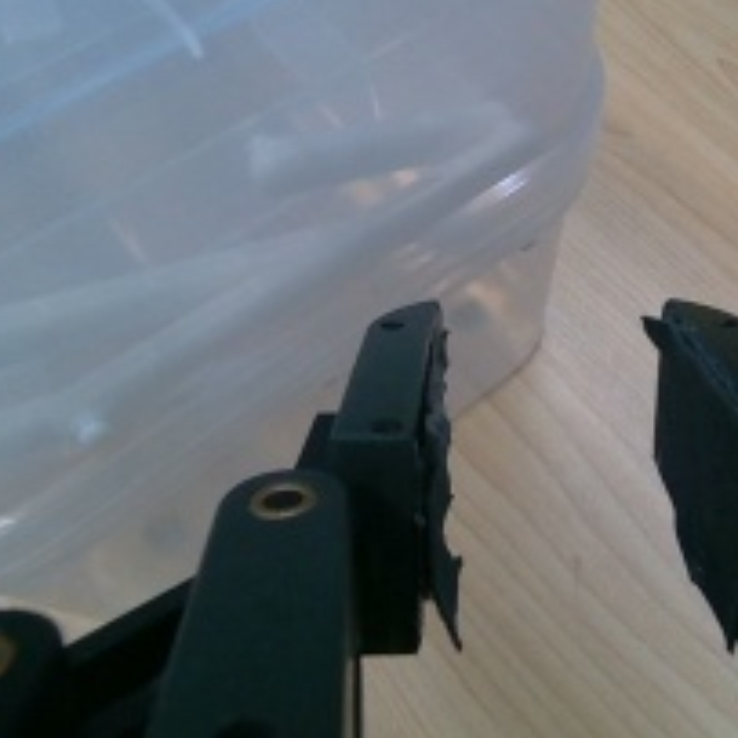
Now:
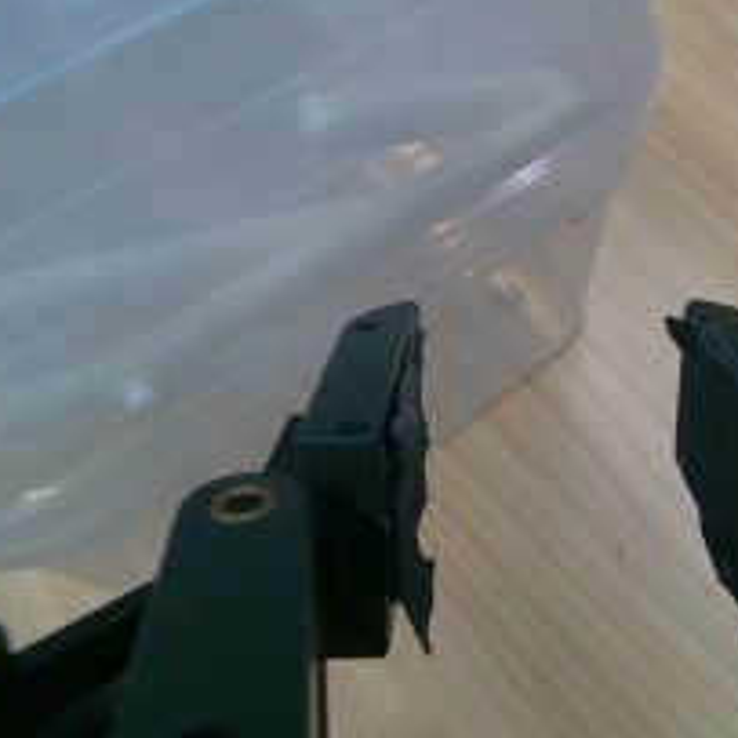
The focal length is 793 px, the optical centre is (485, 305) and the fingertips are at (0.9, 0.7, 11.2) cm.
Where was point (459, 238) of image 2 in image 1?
[410, 267]
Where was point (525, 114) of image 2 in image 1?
[471, 148]
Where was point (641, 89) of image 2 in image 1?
[586, 120]
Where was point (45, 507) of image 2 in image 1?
[3, 537]
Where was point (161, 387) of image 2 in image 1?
[115, 419]
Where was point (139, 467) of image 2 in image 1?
[97, 495]
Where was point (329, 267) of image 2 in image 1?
[280, 299]
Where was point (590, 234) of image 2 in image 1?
[543, 257]
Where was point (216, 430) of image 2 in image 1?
[175, 457]
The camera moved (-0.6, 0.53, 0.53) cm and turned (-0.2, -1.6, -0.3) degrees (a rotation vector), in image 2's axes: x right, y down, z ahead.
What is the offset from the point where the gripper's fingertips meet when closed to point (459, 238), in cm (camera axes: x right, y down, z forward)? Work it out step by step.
Same point in image 1: (410, 267)
Lens distortion: small
Without the rotation = (410, 267) rotated by (0.2, 1.6, 0.3) degrees = (432, 264)
Disparity in x = 432 - 459 = -27 px
Pixels from centre = 432 - 485 = -53 px
Depth = (focal length * move right - pixels from centre * move ahead) / disparity = (793 * (-0.6) - (-53) * 0.53) / (-27) = (-475.8 - (-28.09)) / (-27) = -447.71 / (-27) = 16.6 cm
Right of the camera = (x - centre x) * depth / focal length = (459 - 485) * 16.6 / 793 = -0.5 cm
Down from the camera = (y - centre y) * depth / focal length = (238 - 305) * 16.6 / 793 = -1.4 cm
From the fingertips = (right, down, depth) - fingertips = (-0.5, -1.4, 16.6) - (0.9, 0.7, 11.2) = (-1.4, -2.1, 5.4) cm
Between the fingers? no
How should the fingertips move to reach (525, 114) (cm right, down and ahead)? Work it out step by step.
Same point in image 1: (471, 148)
Lens distortion: small
Without the rotation = (471, 148) rotated by (0.2, 1.6, 0.3) degrees = (494, 145)
Disparity in x = 494 - 525 = -31 px
Pixels from centre = 494 - 485 = 9 px
Depth = (focal length * move right - pixels from centre * move ahead) / disparity = (793 * (-0.6) - 9 * 0.53) / (-31) = (-475.8 - 4.77) / (-31) = -480.57 / (-31) = 15.5 cm
Right of the camera = (x - centre x) * depth / focal length = (525 - 485) * 15.5 / 793 = 0.8 cm
Down from the camera = (y - centre y) * depth / focal length = (114 - 305) * 15.5 / 793 = -3.7 cm
From the fingertips = (right, down, depth) - fingertips = (0.8, -3.7, 15.5) - (0.9, 0.7, 11.2) = (-0.1, -4.4, 4.3) cm
Between the fingers? no
